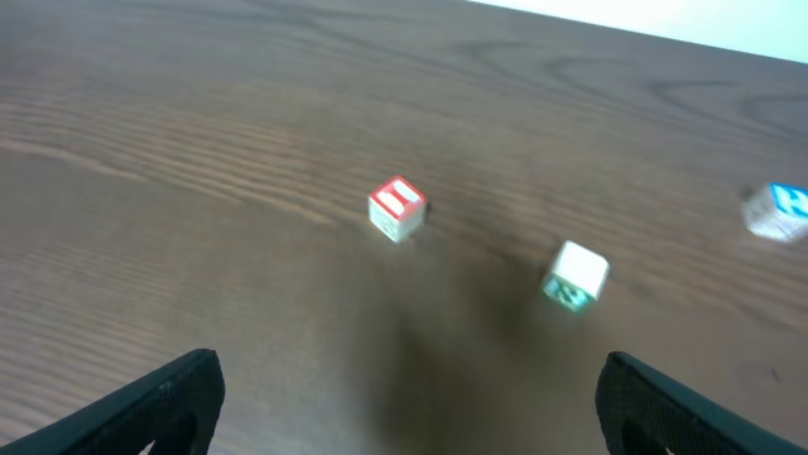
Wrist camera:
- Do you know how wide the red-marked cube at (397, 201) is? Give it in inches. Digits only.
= 1.5
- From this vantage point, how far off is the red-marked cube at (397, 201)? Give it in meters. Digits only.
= 0.288
